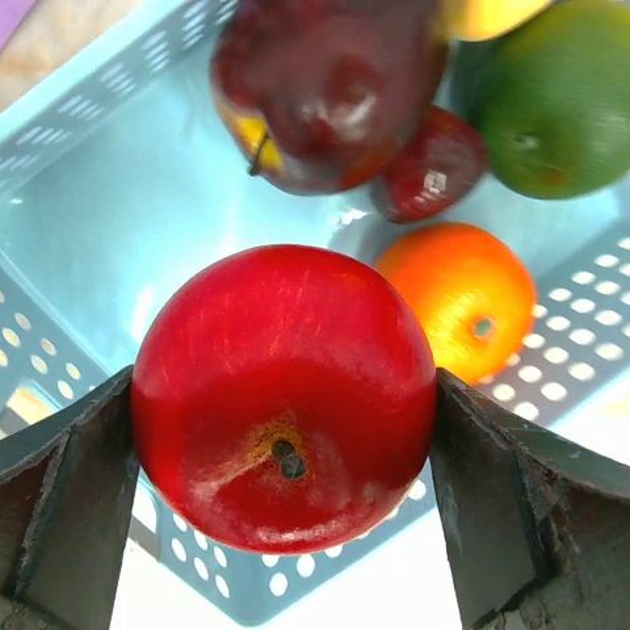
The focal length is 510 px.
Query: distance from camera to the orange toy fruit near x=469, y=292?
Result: The distance between the lens and the orange toy fruit near x=469, y=292 is 211 millimeters.
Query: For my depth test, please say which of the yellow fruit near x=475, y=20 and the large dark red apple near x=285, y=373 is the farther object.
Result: Of the yellow fruit near x=475, y=20 and the large dark red apple near x=285, y=373, the more remote from the camera is the yellow fruit.
